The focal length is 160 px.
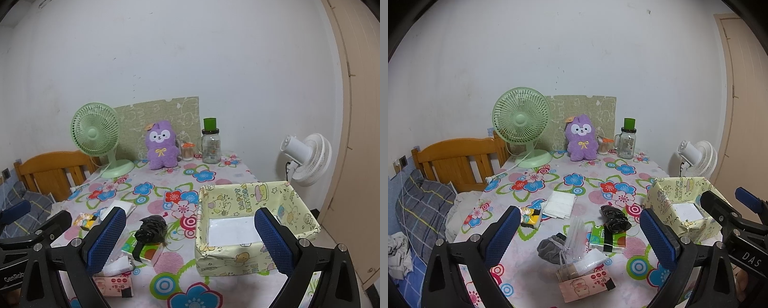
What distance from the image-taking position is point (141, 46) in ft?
2.008

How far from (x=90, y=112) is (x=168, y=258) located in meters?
0.541

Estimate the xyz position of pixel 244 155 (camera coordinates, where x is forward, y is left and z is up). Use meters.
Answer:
(0.821, -0.293, -0.007)

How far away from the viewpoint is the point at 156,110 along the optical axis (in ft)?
2.384

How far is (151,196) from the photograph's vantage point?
0.474 metres

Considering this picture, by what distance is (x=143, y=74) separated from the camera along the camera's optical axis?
2.172ft

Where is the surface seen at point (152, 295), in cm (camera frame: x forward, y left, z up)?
(17.7, 6.3, -23.4)

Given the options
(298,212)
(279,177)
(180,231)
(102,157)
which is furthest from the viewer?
(279,177)

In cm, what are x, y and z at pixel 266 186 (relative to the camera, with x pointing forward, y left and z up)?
(30.2, -16.1, -6.7)

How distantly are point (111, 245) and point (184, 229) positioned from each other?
28.4cm

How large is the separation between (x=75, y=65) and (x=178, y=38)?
1.873 ft

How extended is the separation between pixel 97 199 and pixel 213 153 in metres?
0.480

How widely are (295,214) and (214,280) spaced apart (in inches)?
7.53

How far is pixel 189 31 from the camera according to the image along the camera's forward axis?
59.9 cm

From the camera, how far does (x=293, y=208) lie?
0.247 metres

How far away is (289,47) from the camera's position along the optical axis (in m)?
0.618

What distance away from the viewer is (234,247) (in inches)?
6.65

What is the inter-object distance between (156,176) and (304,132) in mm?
891

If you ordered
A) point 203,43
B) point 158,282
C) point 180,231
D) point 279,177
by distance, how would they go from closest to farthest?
point 158,282 < point 180,231 < point 203,43 < point 279,177

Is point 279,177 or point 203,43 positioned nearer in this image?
point 203,43

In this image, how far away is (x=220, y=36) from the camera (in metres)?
0.613

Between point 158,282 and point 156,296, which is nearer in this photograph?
point 156,296

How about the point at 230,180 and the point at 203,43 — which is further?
the point at 203,43
